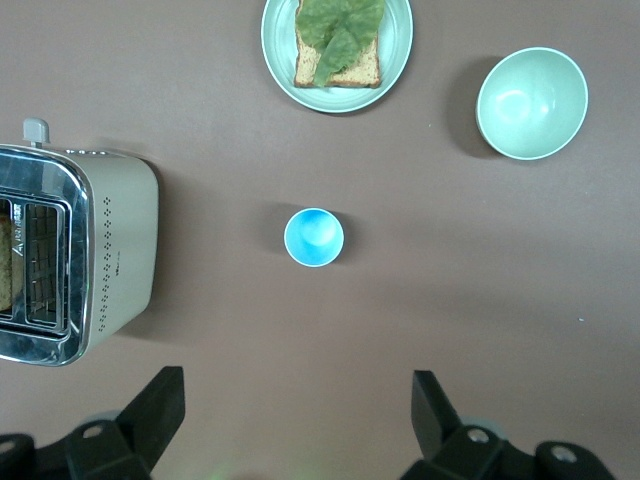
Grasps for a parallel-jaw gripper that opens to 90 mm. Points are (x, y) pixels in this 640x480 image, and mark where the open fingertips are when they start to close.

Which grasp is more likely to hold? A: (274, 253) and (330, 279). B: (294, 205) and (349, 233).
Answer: B

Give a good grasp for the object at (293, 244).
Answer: [[282, 230], [341, 253]]

